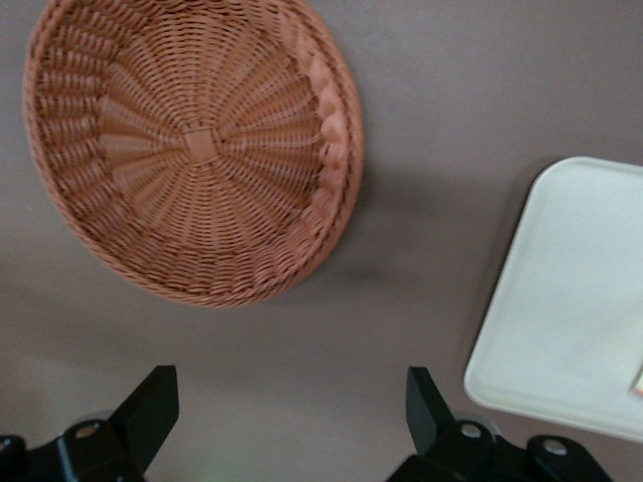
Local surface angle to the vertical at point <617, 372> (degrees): 90
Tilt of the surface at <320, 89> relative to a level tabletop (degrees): 60
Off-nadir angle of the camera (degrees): 21
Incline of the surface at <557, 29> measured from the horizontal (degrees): 0
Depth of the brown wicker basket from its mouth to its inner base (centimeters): 4.5
